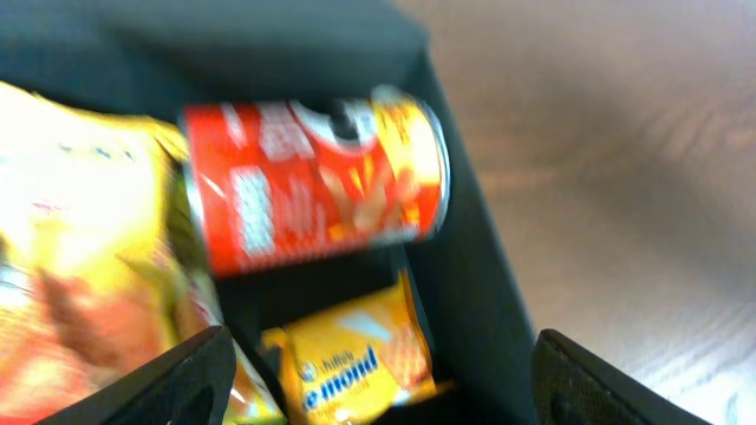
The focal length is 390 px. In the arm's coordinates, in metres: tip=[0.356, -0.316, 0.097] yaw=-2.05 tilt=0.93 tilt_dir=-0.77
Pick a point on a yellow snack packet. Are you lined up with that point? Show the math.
Yellow snack packet: at (356, 354)
Going straight down, the gripper lands at: (314, 361)
Offset right in the image: about 0.017 m
Offset up in the image: about 0.003 m
Image right, in the arm's axes = (cos(yaw), sin(yaw)) = (cos(-2.05), sin(-2.05)) = (-0.461, -0.887)
Image up, in the arm's axes = (-sin(yaw), cos(yaw)) = (0.887, -0.461)
Move = offset right * image right + offset up * image up = 0.017 * (-0.461, -0.887) + 0.003 * (0.887, -0.461) = (-0.005, -0.016) m
New position = tip + move = (0.356, -0.316) + (-0.005, -0.016) = (0.351, -0.332) m
Distance to move = sqrt((-0.005)^2 + (-0.016)^2) = 0.017 m
Lined up (within 0.02 m)? 0.017 < 0.02, so yes
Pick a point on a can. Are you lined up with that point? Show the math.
Can: at (319, 177)
Going straight down, the gripper lands at: (314, 361)
Offset right in the image: about -0.012 m
Offset up in the image: about 0.062 m
Image right, in the arm's axes = (cos(yaw), sin(yaw)) = (cos(-2.05), sin(-2.05)) = (-0.461, -0.887)
Image up, in the arm's axes = (-sin(yaw), cos(yaw)) = (0.887, -0.461)
Move = offset right * image right + offset up * image up = -0.012 * (-0.461, -0.887) + 0.062 * (0.887, -0.461) = (0.061, -0.018) m
New position = tip + move = (0.356, -0.316) + (0.061, -0.018) = (0.417, -0.334) m
Distance to move = sqrt(0.061^2 + (-0.018)^2) = 0.064 m
Lined up (within 0.02 m)? 0.064 >= 0.02, so no
